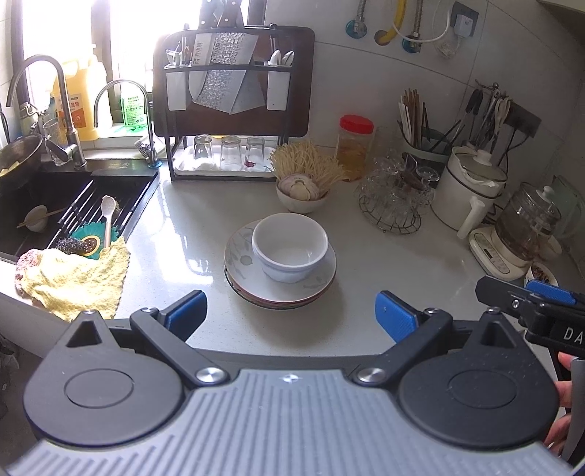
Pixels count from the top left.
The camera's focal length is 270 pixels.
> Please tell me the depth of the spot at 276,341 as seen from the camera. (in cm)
I'd say 39.3 centimeters.
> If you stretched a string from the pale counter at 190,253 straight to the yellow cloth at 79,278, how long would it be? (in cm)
Just about 23.6 centimeters.
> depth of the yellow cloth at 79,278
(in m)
Its depth is about 0.395 meters.
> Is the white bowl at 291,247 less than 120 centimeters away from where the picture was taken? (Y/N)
Y.
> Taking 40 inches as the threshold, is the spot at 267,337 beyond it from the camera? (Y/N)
N.
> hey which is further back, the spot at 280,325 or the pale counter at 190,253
The pale counter at 190,253 lies farther out.
